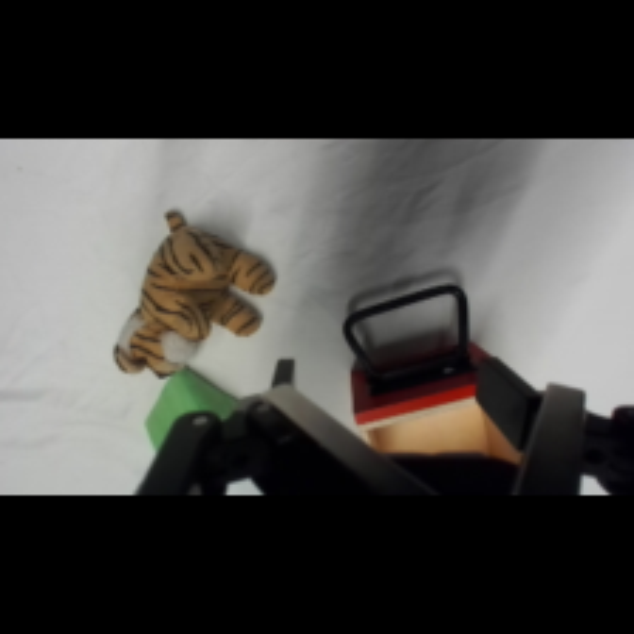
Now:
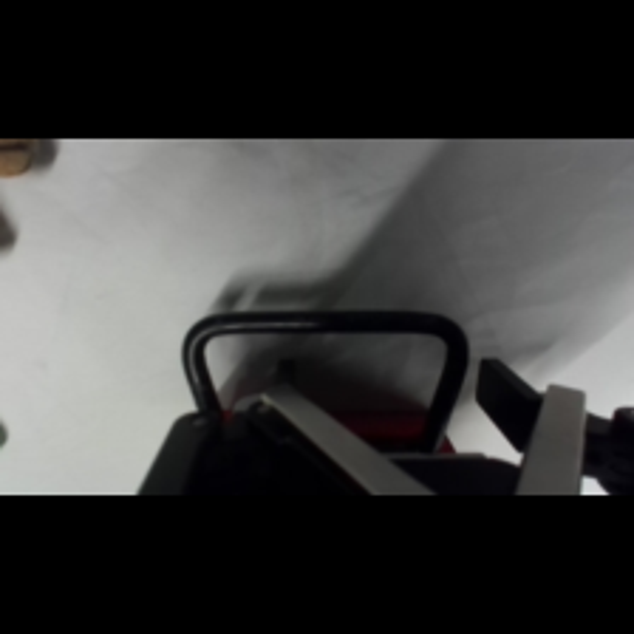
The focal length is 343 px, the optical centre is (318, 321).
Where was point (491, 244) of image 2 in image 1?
[464, 258]
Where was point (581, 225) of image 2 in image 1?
[502, 237]
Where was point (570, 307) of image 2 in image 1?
[517, 273]
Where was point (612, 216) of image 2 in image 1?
[515, 229]
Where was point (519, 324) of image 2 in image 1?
[495, 289]
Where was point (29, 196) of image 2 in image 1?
[269, 300]
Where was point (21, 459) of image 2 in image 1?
hidden
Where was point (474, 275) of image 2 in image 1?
[462, 274]
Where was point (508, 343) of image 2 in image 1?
[493, 300]
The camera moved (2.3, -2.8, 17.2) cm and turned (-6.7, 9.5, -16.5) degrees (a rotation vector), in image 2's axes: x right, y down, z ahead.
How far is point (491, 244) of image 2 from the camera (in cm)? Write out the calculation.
Same point in image 1: (464, 258)
Lens distortion: small
With the camera's turn undone = (464, 258) rotated by (6.7, -9.5, 16.5) degrees = (420, 256)
Disparity in x = 420 - 491 = -71 px
Pixels from centre = 420 - 318 = 102 px
Depth = (focal length * move right - pixels from centre * move ahead) / disparity = (343 * 2.3 - 102 * 17.2) / (-71) = (788.9 - 1754.4) / (-71) = -965.5 / (-71) = 13.6 cm
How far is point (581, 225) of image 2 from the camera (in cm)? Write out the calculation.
Same point in image 1: (502, 237)
Lens distortion: small
With the camera's turn undone = (502, 237) rotated by (6.7, -9.5, 16.5) degrees = (459, 248)
Disparity in x = 459 - 581 = -122 px
Pixels from centre = 459 - 318 = 141 px
Depth = (focal length * move right - pixels from centre * move ahead) / disparity = (343 * 2.3 - 141 * 17.2) / (-122) = (788.9 - 2425.2) / (-122) = -1636.3 / (-122) = 13.4 cm
